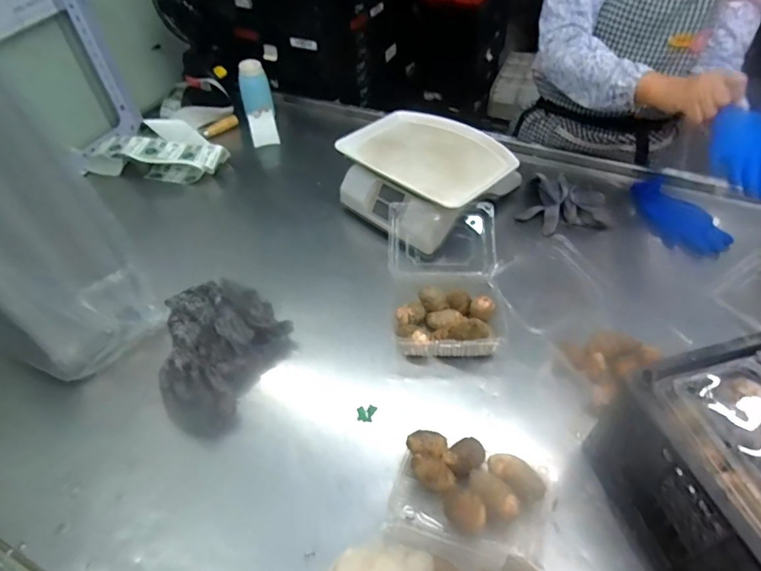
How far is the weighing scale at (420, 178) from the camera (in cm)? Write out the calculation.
Edges: (340, 185), (519, 184)
Physical size ≈ 34.3 cm
Apparent size = sqrt((519 - 340)^2 + (185 - 184)^2) = 179 px
Focal length ≈ 480 px
Distance from the camera = focal length * physical size / apparent size = 480 * 34.3 / 179 = 92.0 cm
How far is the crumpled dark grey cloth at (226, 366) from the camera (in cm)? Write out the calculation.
Edges: (224, 278), (224, 433)
Physical size ≈ 23.4 cm
Apparent size = 433 - 278 = 155 px
Distance from the camera = focal length * physical size / apparent size = 480 * 23.4 / 155 = 72.5 cm
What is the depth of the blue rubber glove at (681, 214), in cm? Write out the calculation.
Edges: (637, 181), (716, 255)
Physical size ≈ 20.0 cm
Apparent size = sqrt((716 - 637)^2 + (255 - 181)^2) = 108 px
Distance from the camera = focal length * physical size / apparent size = 480 * 20.0 / 108 = 88.9 cm
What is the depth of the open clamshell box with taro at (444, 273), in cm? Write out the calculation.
Edges: (419, 201), (419, 357)
Physical size ≈ 24.7 cm
Apparent size = 357 - 201 = 156 px
Distance from the camera = focal length * physical size / apparent size = 480 * 24.7 / 156 = 76.0 cm
